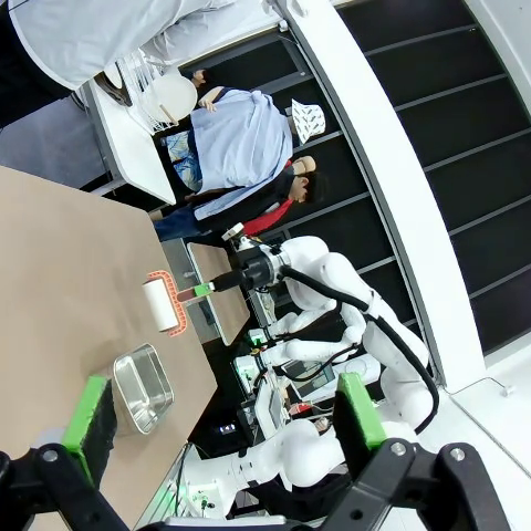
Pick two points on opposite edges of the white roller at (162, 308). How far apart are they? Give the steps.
True span ≈ 10.0 cm
Opposite edges: (152, 281), (170, 329)
Apparent span = √((170 − 152)² + (329 − 281)²) = 51 px
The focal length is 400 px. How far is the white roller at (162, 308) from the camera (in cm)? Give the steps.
Distance = focal length × true span / apparent span = 400 × 10.0 / 51 = 78.4 cm
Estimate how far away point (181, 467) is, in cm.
104.0
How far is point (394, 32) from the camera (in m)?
3.788
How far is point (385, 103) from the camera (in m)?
3.814
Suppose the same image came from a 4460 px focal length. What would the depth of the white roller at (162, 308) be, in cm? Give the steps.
Distance = focal length × true span / apparent span = 4460 × 10.0 / 51 = 874.5 cm
